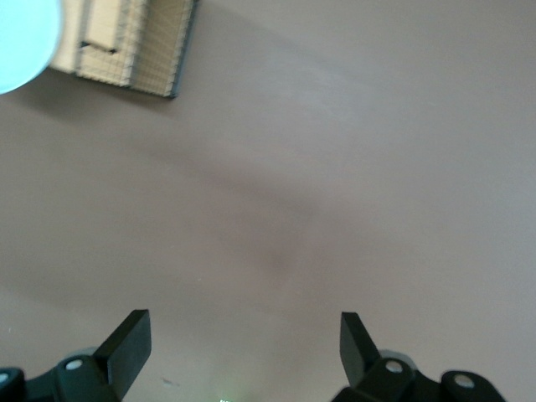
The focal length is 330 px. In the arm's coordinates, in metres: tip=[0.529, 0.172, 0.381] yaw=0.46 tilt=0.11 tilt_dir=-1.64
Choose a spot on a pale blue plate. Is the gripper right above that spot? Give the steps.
Pale blue plate: pixel (30, 23)
Where the gripper would land: (274, 189)
Error right in the picture ≈ -0.243 m
Error up in the picture ≈ 0.208 m
Picture right, in the arm's axes = (cos(yaw), sin(yaw)) = (cos(0.46), sin(0.46)) = (0.896, 0.444)
Picture up, in the arm's axes = (-sin(yaw), cos(yaw)) = (-0.444, 0.896)
Move = error right * picture right + error up * picture up = -0.243 * (0.896, 0.444) + 0.208 * (-0.444, 0.896) = (-0.310, 0.078) m
Target = tip + move = (0.529, 0.172) + (-0.310, 0.078) = (0.219, 0.250) m
Distance to move = sqrt((-0.310)^2 + 0.078^2) = 0.320 m
Lined up (within 0.02 m)? 0.320 >= 0.02, so no
